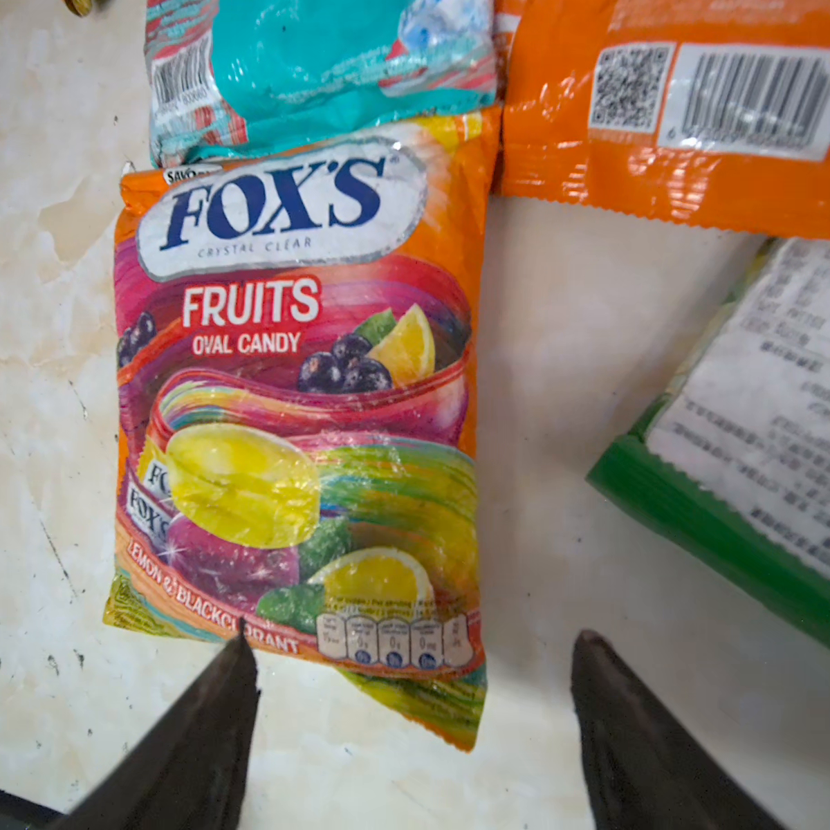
A person faces the camera. To push the teal packet seen at x=320, y=64 toward the orange barcode packet seen at x=694, y=115, which way should they slide it, their right or left?
=> left
If you cut the photo vertically between the orange barcode packet seen at x=694, y=115 and the teal packet seen at x=320, y=64, would the teal packet seen at x=320, y=64 be on the right-hand piece?
=> no
